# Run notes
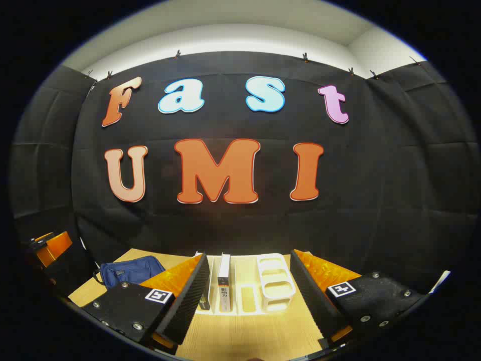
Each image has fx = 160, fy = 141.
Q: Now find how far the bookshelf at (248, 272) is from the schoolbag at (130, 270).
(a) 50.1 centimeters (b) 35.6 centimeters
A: (a) 50.1 centimeters
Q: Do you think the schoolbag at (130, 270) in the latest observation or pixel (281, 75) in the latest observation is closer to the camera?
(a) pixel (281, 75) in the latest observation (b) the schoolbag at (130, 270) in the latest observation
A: (b) the schoolbag at (130, 270) in the latest observation
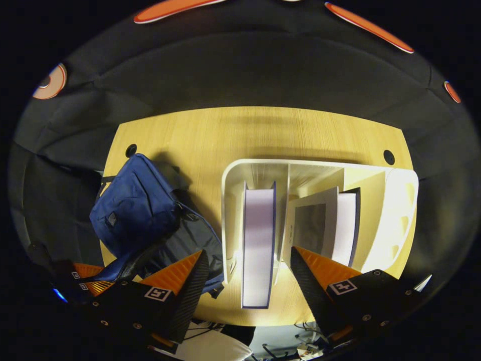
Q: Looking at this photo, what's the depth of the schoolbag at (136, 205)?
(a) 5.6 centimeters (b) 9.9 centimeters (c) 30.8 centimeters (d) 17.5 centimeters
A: (c) 30.8 centimeters
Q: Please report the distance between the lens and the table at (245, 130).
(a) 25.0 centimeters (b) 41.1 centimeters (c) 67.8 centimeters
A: (b) 41.1 centimeters
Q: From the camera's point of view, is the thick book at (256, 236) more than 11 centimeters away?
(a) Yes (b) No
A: (a) Yes
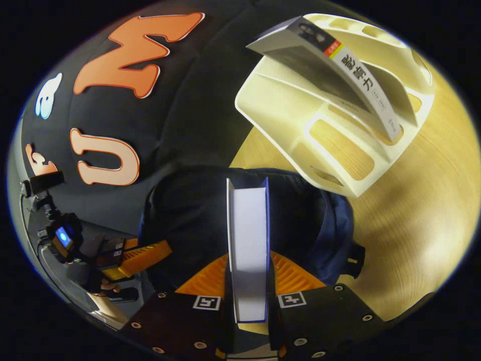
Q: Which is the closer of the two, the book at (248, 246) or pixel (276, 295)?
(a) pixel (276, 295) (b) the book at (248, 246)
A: (a) pixel (276, 295)
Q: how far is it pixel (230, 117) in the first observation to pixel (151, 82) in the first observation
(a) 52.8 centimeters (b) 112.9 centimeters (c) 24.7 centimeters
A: (a) 52.8 centimeters
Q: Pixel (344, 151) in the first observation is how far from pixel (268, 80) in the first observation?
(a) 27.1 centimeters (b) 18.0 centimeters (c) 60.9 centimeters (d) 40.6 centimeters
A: (c) 60.9 centimeters
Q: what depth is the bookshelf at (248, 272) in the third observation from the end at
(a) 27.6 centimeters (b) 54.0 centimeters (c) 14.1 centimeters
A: (b) 54.0 centimeters
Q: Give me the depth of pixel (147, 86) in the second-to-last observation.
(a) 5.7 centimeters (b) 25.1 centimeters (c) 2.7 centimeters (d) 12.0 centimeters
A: (b) 25.1 centimeters
